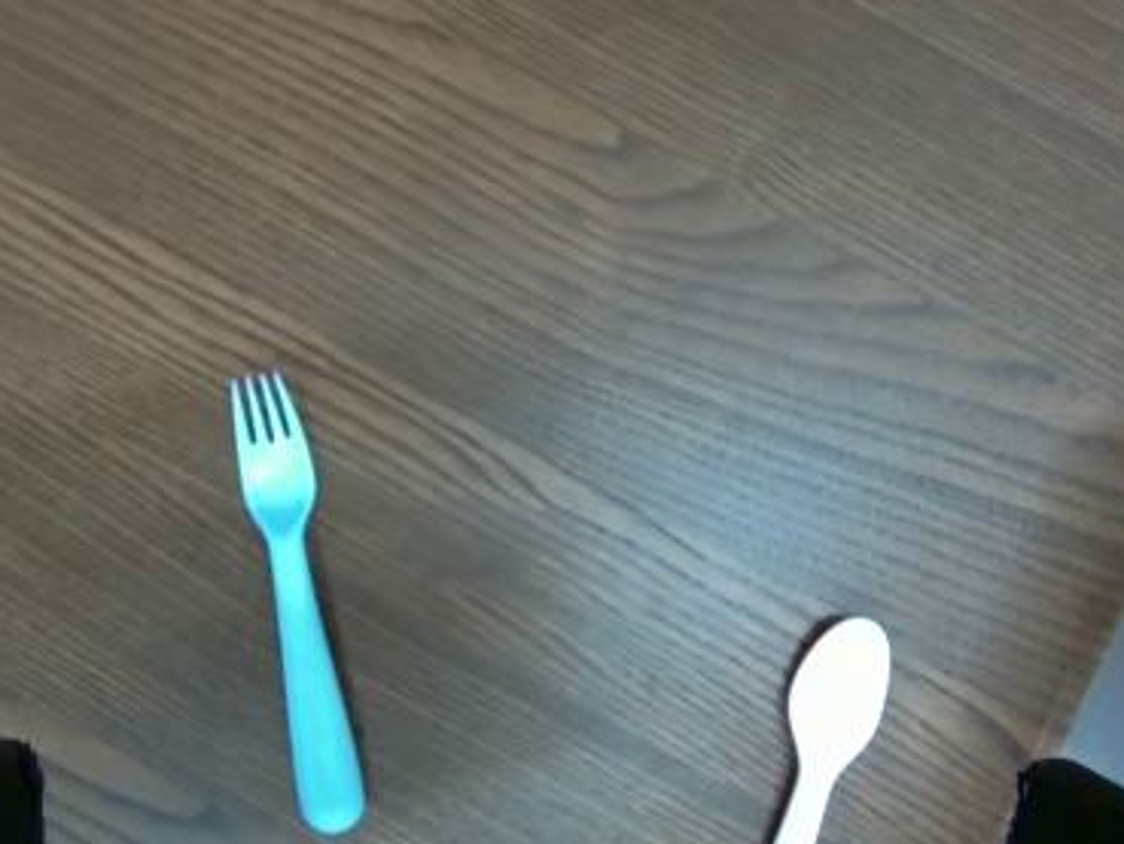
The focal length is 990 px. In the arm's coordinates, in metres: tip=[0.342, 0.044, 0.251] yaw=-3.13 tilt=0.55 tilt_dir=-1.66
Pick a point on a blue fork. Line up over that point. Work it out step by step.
Blue fork: at (275, 455)
Going straight down, the gripper lands at: (482, 603)
Gap right in the image: about -0.072 m
Gap up in the image: about 0.051 m
Image right, in the arm's axes = (cos(yaw), sin(yaw)) = (cos(-3.13), sin(-3.13)) = (-1.000, -0.012)
Image up, in the arm's axes = (-sin(yaw), cos(yaw)) = (0.012, -1.000)
Move = gap right * image right + gap up * image up = -0.072 * (-1.000, -0.012) + 0.051 * (0.012, -1.000) = (0.073, -0.050) m
Goal = tip + move = (0.342, 0.044) + (0.073, -0.050) = (0.415, -0.006) m
Length of the move = sqrt(0.073^2 + (-0.050)^2) = 0.088 m
Lined up already (within 0.02 m)? 0.088 >= 0.02, so no
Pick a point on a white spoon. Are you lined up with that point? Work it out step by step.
White spoon: at (839, 687)
Going straight down, the gripper lands at: (482, 603)
Gap right in the image: about 0.125 m
Gap up in the image: about -0.028 m
Image right, in the arm's axes = (cos(yaw), sin(yaw)) = (cos(-3.13), sin(-3.13)) = (-1.000, -0.012)
Image up, in the arm's axes = (-sin(yaw), cos(yaw)) = (0.012, -1.000)
Move = gap right * image right + gap up * image up = 0.125 * (-1.000, -0.012) + (-0.028) * (0.012, -1.000) = (-0.125, 0.026) m
Goal = tip + move = (0.342, 0.044) + (-0.125, 0.026) = (0.217, 0.070) m
Length of the move = sqrt((-0.125)^2 + 0.026^2) = 0.128 m
Lined up (within 0.02 m)? 0.128 >= 0.02, so no
